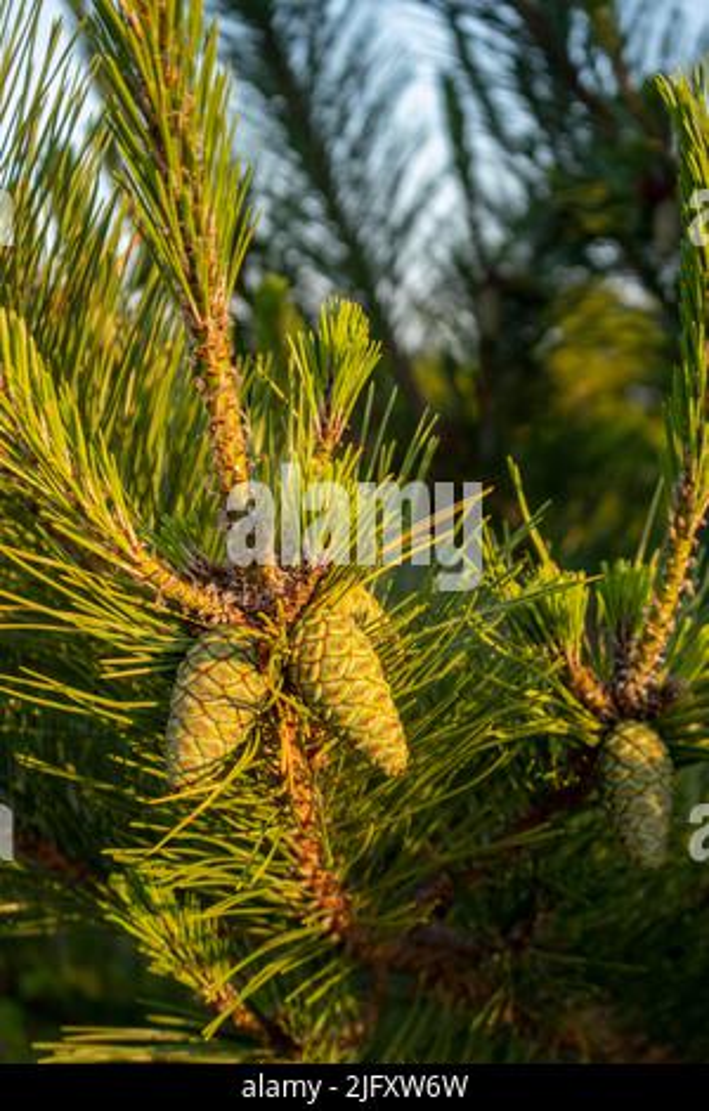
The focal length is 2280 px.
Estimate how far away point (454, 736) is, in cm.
87.4
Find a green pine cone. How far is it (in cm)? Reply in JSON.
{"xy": [348, 684], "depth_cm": 78.9}
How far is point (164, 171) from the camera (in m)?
0.743
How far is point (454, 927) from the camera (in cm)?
106.6
